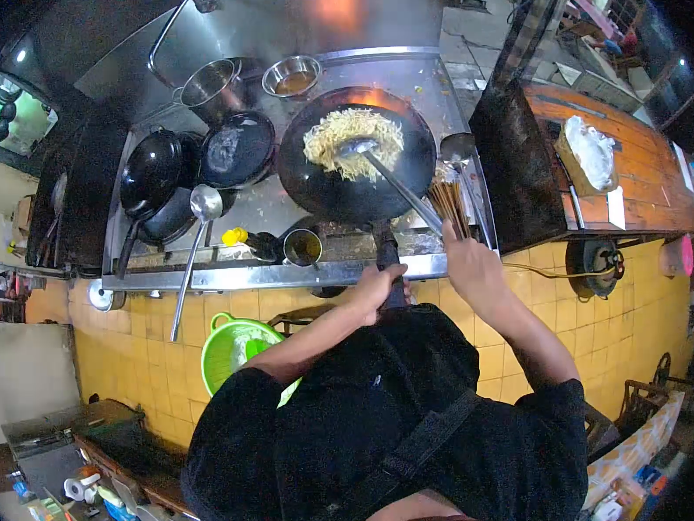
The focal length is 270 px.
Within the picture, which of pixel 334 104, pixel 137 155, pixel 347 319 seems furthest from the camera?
pixel 137 155

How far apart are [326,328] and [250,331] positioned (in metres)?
0.564

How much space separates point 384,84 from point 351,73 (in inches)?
5.05

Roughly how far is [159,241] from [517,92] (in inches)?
53.88

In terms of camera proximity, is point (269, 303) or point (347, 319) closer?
point (347, 319)

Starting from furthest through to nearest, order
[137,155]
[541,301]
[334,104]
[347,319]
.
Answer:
[541,301] > [137,155] > [334,104] > [347,319]

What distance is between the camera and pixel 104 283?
0.814 meters

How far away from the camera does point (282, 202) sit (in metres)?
0.783

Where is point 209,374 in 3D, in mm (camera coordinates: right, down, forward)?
(-463, 396, 781)

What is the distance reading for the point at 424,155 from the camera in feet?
2.296

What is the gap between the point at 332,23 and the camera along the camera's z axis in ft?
2.651

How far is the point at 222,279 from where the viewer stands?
134.7 cm

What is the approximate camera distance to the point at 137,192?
29.67 inches

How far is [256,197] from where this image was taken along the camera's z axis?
782mm

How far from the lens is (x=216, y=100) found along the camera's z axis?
0.761 m

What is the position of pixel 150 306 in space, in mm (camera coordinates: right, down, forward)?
(-1315, 320, 1442)

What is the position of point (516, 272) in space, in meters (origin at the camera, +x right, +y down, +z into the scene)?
(0.928, 0.069, 1.263)

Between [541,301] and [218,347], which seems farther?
[541,301]

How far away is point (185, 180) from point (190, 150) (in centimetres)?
11.2

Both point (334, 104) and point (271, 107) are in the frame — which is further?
point (271, 107)

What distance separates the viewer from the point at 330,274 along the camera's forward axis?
2.287 feet

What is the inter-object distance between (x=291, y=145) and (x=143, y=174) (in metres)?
0.609

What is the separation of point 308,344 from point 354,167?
0.468 m
